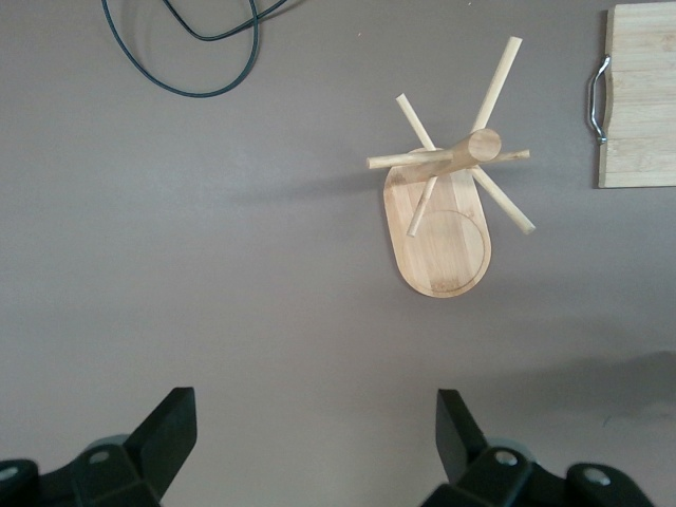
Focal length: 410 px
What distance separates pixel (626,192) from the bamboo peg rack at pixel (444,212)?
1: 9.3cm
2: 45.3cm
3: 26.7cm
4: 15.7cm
3
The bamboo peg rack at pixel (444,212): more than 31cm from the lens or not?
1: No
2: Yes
2
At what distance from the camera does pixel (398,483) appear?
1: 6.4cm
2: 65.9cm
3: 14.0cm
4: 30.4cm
2
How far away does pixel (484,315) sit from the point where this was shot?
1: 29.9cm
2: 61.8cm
2
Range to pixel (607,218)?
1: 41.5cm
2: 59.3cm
2
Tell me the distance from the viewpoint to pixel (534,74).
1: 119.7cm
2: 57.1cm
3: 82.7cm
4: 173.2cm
2
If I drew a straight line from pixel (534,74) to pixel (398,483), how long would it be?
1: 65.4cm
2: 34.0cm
1
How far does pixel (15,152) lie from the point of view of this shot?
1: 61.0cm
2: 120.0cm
1
